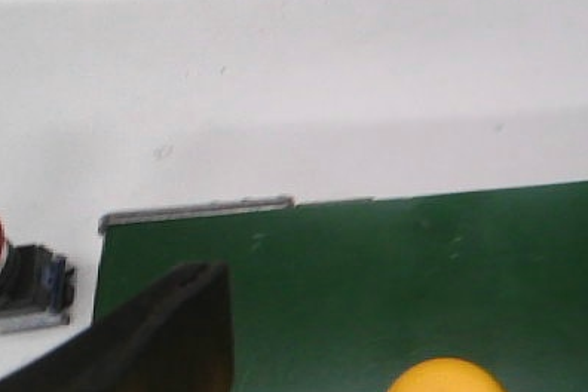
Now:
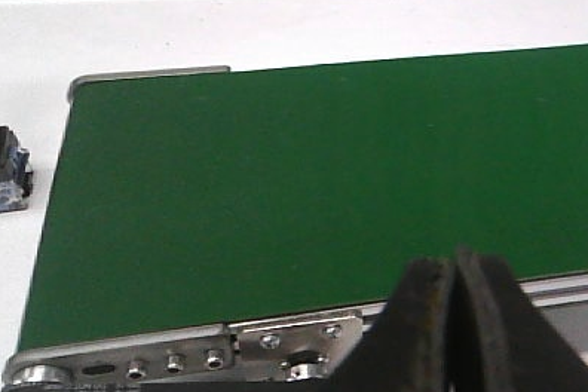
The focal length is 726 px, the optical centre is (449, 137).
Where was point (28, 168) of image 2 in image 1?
[68, 269]
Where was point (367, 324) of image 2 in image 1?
out of view
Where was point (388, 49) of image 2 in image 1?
[492, 81]
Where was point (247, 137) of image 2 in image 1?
[320, 316]
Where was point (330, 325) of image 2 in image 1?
out of view
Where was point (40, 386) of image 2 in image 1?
out of view
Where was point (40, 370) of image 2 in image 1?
out of view
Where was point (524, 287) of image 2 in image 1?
out of view
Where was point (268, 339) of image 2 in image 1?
out of view
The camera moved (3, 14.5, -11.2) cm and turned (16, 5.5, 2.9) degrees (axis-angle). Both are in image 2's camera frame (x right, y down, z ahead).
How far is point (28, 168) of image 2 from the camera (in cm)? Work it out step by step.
In image 1: (68, 269)
Lens distortion: small
Without the rotation = (68, 269) rotated by (-16, -5.5, -2.9) degrees = (-59, 538)
Shift in y = 538 − 168 = 370 px
Pixels from centre = 538 − 137 = 401 px
Depth = (focal length × move down − pixels from centre × move ahead) ÷ shift = (726 × 14.5 − 401 × (-11.2)) ÷ 370 = (10527 − (-4491.2)) ÷ 370 = 15018.2 ÷ 370 = 40.6 cm
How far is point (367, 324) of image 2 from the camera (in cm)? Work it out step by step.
In image 1: out of view, so can't triangulate
Estimated depth ≈ 29.9 cm
